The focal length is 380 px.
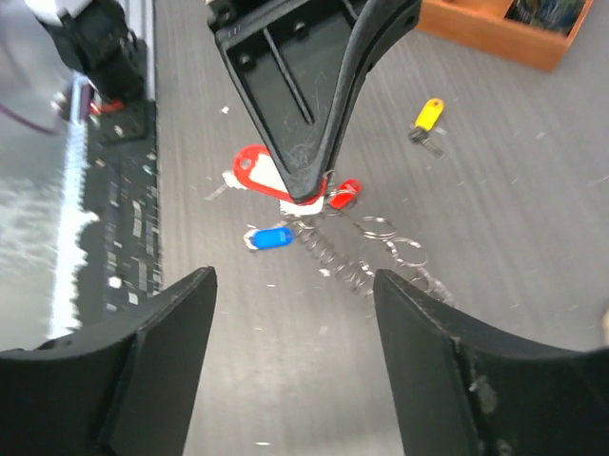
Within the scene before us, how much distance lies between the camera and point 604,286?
15.29 inches

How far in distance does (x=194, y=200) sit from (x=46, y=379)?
444mm

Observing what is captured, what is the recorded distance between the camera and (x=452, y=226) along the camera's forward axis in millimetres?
431

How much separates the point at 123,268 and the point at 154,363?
405 millimetres

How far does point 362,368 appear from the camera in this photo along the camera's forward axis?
0.381 m

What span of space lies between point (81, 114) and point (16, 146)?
0.102 meters

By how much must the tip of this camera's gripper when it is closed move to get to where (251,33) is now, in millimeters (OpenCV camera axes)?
(-20, -108, 20)

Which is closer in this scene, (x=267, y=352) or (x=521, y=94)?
(x=267, y=352)

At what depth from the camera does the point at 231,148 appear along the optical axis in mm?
506

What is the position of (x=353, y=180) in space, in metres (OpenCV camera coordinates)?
(0.066, -0.062, 0.454)

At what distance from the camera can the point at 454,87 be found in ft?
1.669

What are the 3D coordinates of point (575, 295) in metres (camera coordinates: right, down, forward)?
(0.289, 0.067, 0.388)

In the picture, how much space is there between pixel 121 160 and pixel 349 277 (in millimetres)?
351

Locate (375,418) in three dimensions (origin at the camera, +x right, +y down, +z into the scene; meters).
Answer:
(0.074, 0.182, 0.362)

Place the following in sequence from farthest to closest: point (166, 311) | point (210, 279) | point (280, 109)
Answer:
point (280, 109) → point (210, 279) → point (166, 311)

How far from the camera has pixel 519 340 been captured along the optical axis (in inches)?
3.05

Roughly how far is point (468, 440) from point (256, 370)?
13.57 inches

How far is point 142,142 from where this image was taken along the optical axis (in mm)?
522

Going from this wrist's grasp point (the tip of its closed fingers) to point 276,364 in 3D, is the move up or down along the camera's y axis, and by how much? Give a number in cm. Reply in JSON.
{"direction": "down", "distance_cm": 12.1}

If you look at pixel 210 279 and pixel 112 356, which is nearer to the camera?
pixel 112 356

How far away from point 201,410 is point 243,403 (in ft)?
0.144

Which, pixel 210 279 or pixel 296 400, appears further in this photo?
pixel 296 400

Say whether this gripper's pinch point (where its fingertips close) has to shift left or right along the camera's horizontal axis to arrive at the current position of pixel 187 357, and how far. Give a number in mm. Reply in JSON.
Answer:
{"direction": "left", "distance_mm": 31}

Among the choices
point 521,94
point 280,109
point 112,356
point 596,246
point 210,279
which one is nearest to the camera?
point 112,356

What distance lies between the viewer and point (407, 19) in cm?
19.6

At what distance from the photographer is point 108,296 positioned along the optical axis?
17.20 inches

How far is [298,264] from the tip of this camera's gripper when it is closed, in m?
0.283
